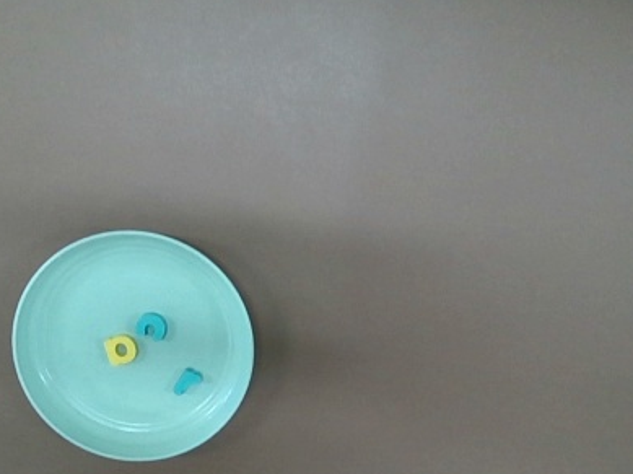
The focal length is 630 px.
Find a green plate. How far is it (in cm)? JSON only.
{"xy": [121, 411], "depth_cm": 54.5}
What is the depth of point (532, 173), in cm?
50.5
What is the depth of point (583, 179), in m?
0.505
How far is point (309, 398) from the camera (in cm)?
54.7
